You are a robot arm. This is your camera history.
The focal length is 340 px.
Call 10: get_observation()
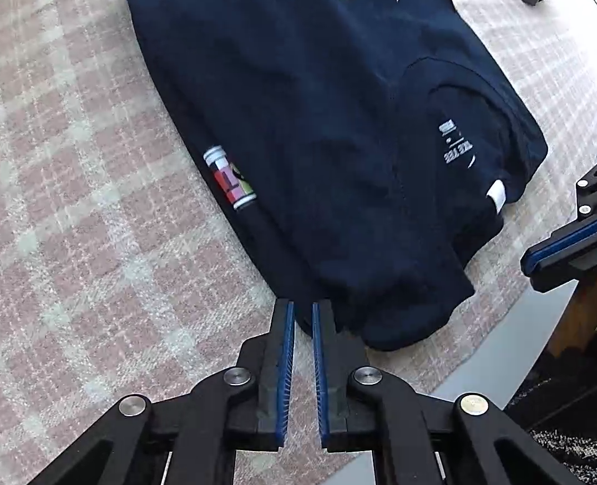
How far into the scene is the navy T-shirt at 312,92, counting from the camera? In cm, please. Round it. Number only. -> 16
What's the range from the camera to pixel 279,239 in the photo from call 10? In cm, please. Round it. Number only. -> 16
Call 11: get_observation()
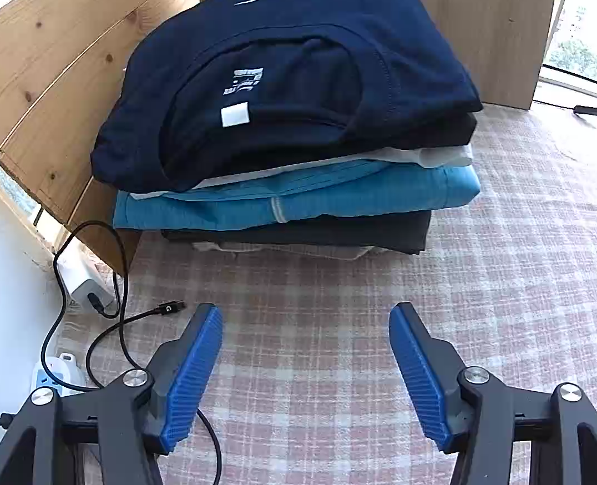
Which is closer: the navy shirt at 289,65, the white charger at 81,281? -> navy shirt
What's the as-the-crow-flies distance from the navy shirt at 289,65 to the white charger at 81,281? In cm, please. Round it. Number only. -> 25
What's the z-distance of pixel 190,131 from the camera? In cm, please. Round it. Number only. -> 20
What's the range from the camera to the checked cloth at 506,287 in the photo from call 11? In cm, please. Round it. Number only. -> 30
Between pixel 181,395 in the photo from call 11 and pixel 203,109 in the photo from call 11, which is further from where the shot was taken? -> pixel 203,109 in the photo from call 11
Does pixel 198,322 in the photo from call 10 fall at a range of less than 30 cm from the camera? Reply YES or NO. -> YES.
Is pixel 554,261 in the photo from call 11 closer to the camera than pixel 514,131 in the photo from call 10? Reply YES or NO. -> NO.
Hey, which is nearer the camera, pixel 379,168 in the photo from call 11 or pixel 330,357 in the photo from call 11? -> pixel 379,168 in the photo from call 11
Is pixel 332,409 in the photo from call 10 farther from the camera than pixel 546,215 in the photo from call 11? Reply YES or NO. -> NO.
